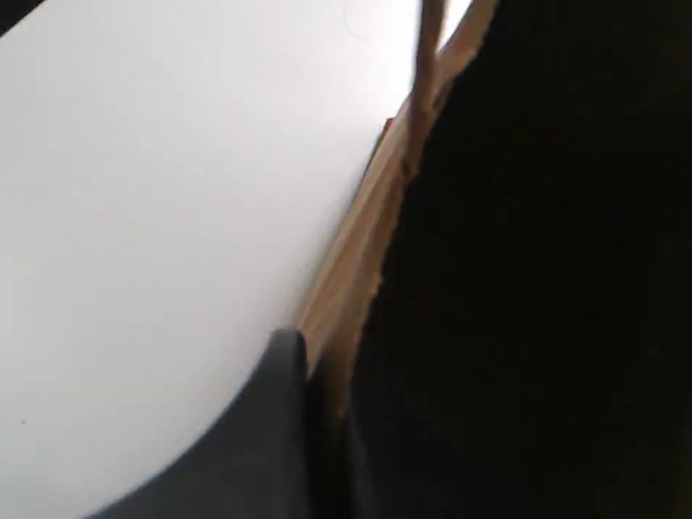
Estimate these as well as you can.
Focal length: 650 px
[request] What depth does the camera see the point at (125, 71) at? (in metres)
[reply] The camera is 0.358 metres from the point at (125, 71).
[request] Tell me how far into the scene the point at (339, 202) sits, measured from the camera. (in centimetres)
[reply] It's about 34.6 centimetres away.
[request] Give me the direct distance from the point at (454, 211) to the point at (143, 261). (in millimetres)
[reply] I'd say 158 millimetres.
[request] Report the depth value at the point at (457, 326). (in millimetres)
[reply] Roughly 308 millimetres from the viewpoint.
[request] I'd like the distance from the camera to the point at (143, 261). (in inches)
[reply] Somewhere near 12.8 inches.
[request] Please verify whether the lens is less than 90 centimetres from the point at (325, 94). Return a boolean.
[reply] true
